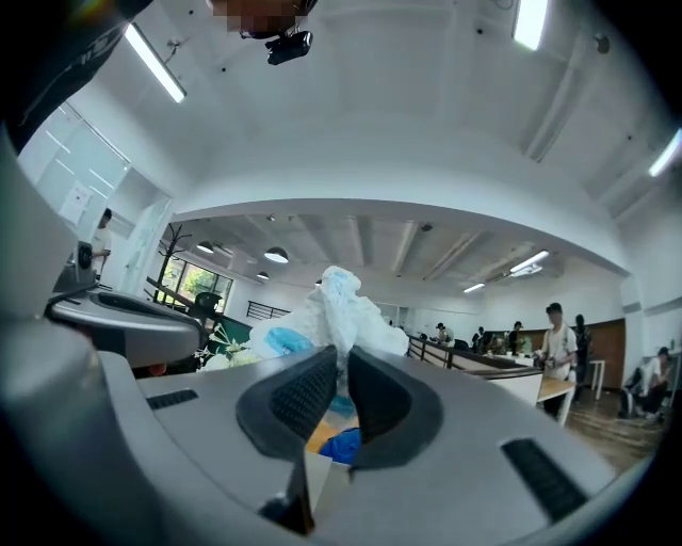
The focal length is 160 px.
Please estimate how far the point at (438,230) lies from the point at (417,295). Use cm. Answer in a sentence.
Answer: distance from the point at (438,230) to the point at (417,295) is roughly 359.0 centimeters
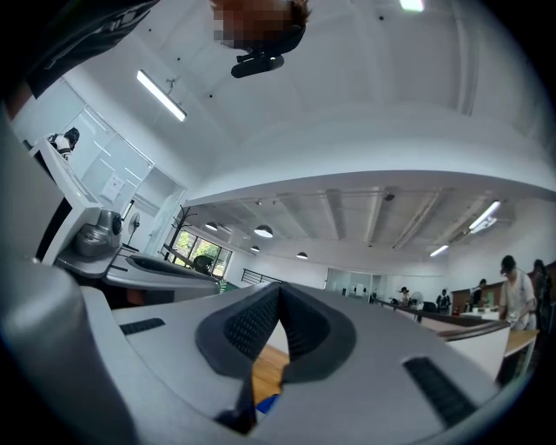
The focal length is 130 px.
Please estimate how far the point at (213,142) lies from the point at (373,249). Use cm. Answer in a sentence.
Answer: distance from the point at (213,142) to the point at (373,249) is roughly 763.2 centimeters
